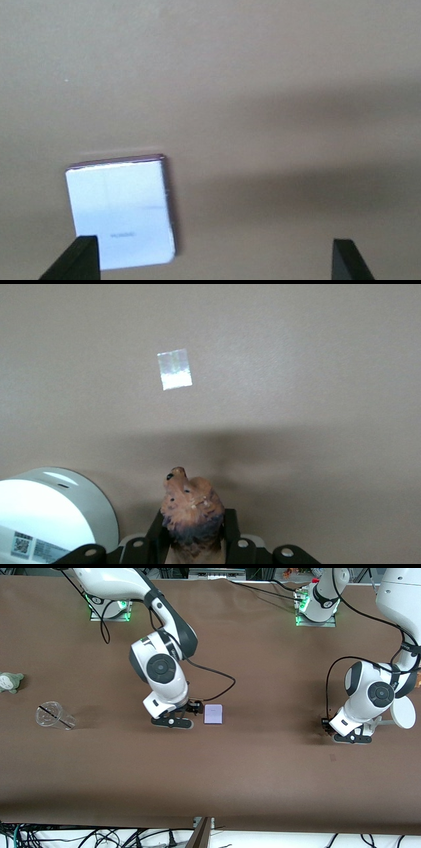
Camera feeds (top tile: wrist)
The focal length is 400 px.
> The phone at x=122, y=210: how wide (m)?
0.078 metres
> How far does the camera sit from the phone at x=122, y=210 (m)?
0.307 metres
